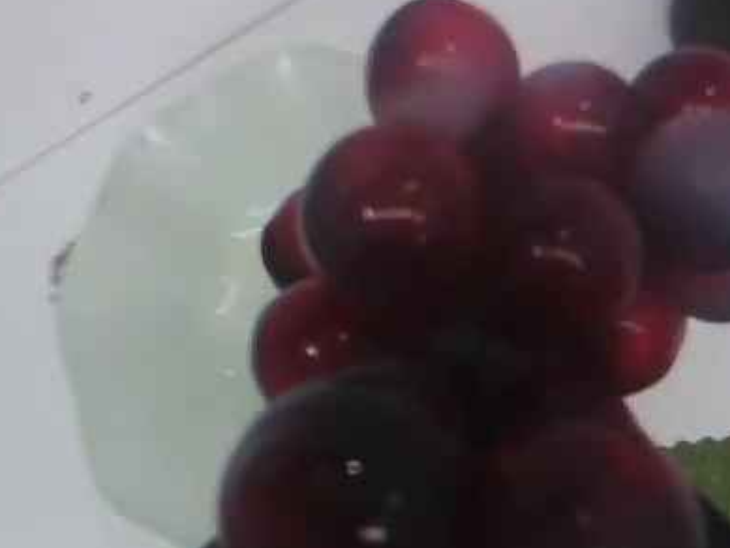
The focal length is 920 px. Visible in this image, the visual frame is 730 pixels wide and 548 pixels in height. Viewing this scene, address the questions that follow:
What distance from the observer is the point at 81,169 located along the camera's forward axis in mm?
457

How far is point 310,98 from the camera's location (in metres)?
0.41

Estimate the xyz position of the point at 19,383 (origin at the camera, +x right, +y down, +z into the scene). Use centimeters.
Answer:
(-15.6, 4.9, 44.5)

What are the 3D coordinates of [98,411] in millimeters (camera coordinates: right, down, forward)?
(-106, 55, 388)

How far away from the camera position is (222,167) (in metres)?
0.41

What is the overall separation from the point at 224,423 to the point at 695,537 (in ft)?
1.09

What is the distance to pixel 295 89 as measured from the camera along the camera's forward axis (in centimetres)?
41.5

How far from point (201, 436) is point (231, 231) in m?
0.09

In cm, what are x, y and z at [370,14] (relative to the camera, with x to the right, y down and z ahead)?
(0.2, -12.2, 43.0)

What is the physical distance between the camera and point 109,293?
15.27 inches

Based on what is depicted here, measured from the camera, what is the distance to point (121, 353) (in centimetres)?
39.0

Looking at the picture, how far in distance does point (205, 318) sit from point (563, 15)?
0.21m

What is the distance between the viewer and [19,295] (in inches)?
17.86

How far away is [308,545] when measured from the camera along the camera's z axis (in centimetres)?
7.1

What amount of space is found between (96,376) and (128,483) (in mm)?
52

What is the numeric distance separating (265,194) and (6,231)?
14.0cm

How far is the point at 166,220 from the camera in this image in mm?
395

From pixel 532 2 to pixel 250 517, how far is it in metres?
0.38
